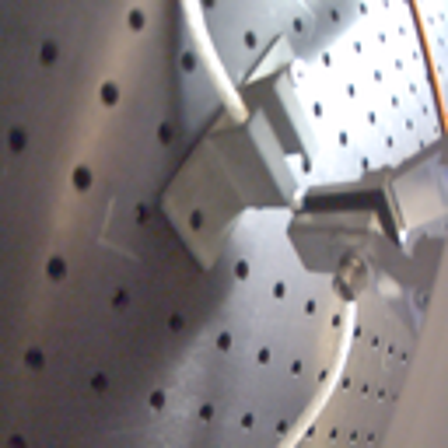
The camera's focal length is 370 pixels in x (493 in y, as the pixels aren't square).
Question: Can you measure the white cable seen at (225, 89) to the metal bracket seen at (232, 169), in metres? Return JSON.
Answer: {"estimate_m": 0.025}

